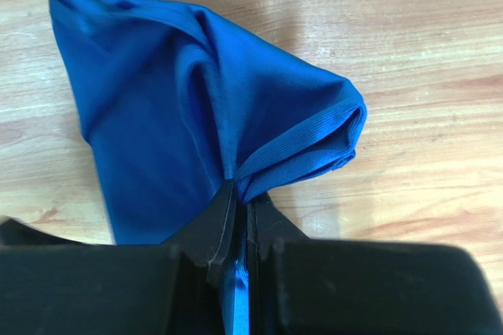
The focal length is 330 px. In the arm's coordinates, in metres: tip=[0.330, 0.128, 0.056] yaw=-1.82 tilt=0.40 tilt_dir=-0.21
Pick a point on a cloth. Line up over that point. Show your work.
Cloth: pixel (207, 110)
Where the gripper would land: (241, 146)
Offset right in the image ≈ -0.015 m
Offset up in the image ≈ 0.029 m
Image right, in the arm's axes = (cos(yaw), sin(yaw)) = (cos(-1.82), sin(-1.82)) = (-0.247, -0.969)
Image up, in the arm's axes = (-sin(yaw), cos(yaw)) = (0.969, -0.247)
Move = offset right × image right + offset up × image up = -0.015 × (-0.247, -0.969) + 0.029 × (0.969, -0.247) = (0.032, 0.007) m
Target = tip + move = (0.330, 0.128) + (0.032, 0.007) = (0.362, 0.135) m
Length of the move = √(0.032² + 0.007²) = 0.033 m
Lined up to begin with (within 0.02 m)? 0.033 ≥ 0.02, so no
